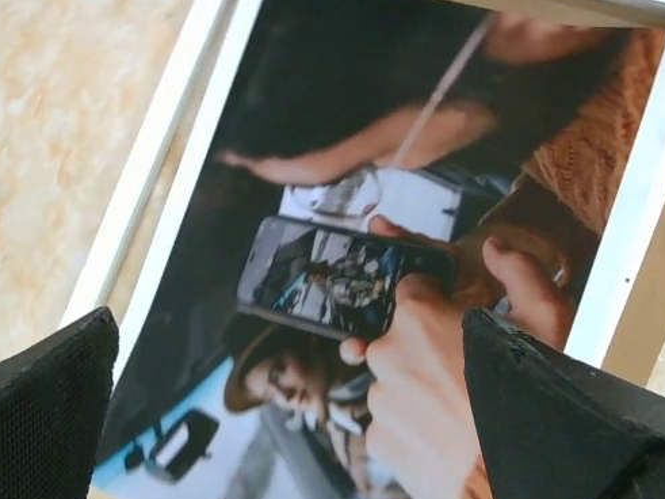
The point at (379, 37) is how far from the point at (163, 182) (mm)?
That's roughly 189 mm.
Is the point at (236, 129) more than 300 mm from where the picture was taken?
Yes.
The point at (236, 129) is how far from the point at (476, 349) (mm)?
Somewhere around 322 mm.
